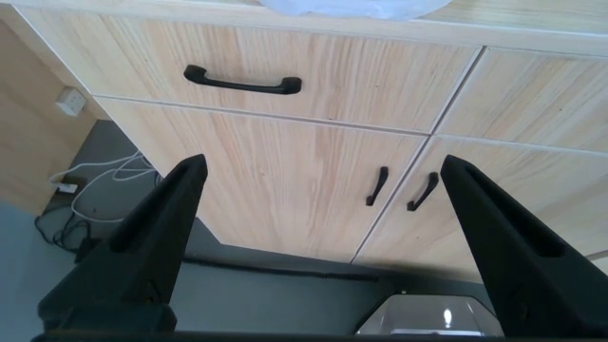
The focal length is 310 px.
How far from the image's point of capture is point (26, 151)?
99.5 centimetres

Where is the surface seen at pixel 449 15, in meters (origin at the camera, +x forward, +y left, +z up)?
(0.235, -0.109, 0.119)

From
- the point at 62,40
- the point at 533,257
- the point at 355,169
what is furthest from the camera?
the point at 355,169

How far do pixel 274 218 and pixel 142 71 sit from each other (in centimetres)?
43.1

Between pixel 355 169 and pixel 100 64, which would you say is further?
pixel 355 169

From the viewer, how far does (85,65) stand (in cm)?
33.6

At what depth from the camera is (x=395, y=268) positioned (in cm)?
96.7

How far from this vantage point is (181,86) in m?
0.347

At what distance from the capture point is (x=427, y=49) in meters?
0.260

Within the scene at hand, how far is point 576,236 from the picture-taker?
0.569 m

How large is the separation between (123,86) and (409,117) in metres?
0.325

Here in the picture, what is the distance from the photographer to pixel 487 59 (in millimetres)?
261

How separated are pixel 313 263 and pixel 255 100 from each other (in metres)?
0.762

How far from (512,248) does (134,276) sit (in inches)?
3.87

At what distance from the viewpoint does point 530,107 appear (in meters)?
0.302

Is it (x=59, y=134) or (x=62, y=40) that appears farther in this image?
(x=59, y=134)

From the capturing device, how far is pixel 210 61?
0.308 m

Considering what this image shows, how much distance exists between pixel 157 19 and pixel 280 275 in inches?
33.84

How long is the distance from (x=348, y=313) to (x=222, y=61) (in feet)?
2.836

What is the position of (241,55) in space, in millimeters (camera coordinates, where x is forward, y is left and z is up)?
(296, 59, 112)

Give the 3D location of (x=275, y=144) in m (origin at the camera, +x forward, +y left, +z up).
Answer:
(0.426, 0.040, 0.040)

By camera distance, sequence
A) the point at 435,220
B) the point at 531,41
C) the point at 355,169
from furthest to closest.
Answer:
the point at 435,220 → the point at 355,169 → the point at 531,41
